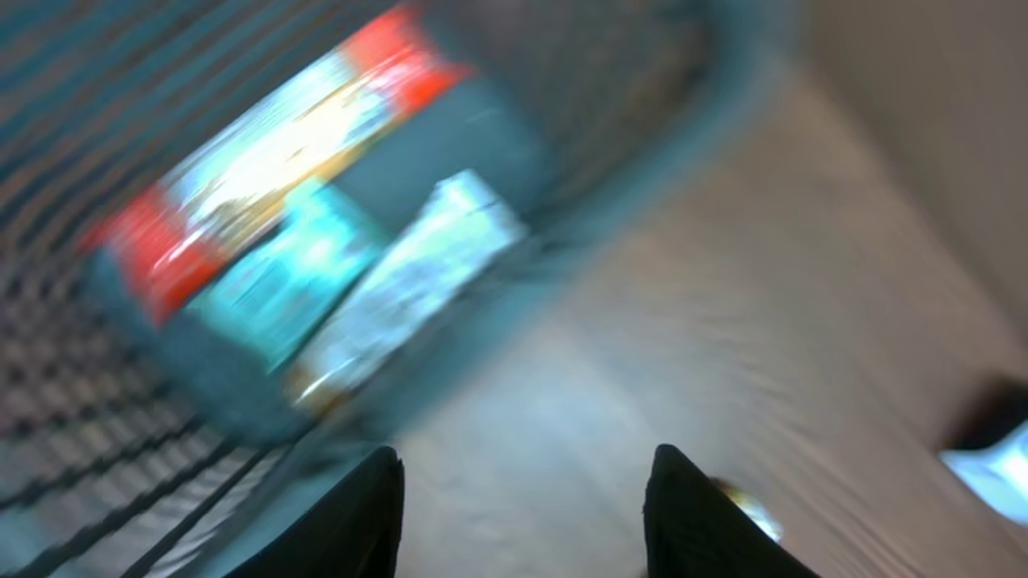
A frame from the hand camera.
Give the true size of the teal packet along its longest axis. 143 mm.
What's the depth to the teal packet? 406 mm.
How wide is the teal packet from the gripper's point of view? 78 mm.
